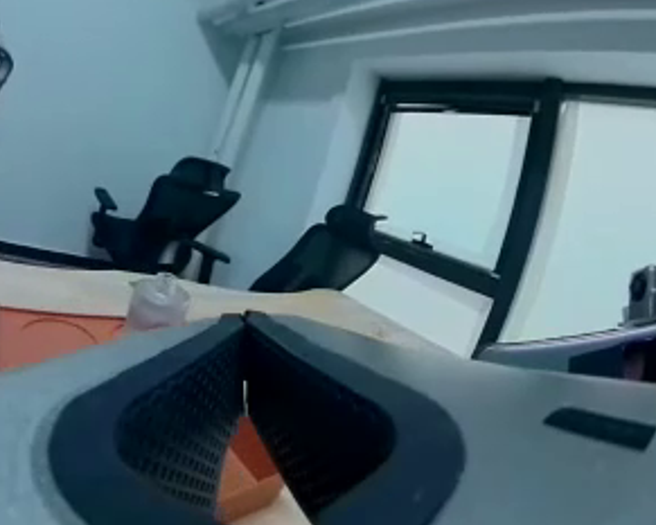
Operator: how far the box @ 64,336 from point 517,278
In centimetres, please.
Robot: approximately 149.6 centimetres
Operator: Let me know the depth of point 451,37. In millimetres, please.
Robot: approximately 1313 millimetres
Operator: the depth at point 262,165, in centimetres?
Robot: approximately 201.0 centimetres
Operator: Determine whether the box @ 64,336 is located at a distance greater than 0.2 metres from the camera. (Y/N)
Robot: Y
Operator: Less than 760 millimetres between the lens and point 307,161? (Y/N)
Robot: N
